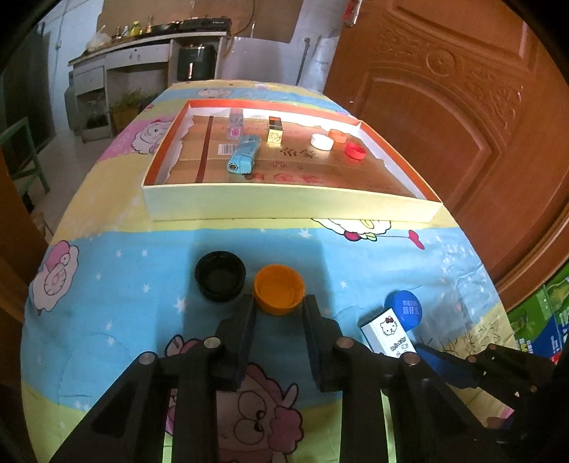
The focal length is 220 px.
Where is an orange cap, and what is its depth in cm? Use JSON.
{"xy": [279, 289], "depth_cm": 12.7}
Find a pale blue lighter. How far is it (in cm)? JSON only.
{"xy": [244, 159], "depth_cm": 18.5}
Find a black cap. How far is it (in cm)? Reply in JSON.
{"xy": [221, 275], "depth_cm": 12.8}
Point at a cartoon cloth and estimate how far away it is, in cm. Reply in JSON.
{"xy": [117, 271], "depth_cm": 11.6}
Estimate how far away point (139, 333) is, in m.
0.098
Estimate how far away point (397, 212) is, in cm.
20.2
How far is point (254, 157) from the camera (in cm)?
22.4
